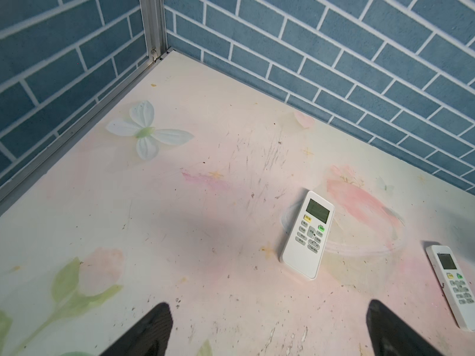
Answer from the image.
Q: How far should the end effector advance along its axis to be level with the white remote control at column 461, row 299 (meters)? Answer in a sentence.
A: In the gripper's forward direction, the gap from the tips to the white remote control at column 461, row 299 measures 0.170 m.
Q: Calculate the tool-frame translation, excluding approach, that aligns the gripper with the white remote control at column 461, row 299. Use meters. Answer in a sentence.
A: To center the white remote control at column 461, row 299 on the tool axis, the gripper moves 0.346 m right and 0.222 m down.
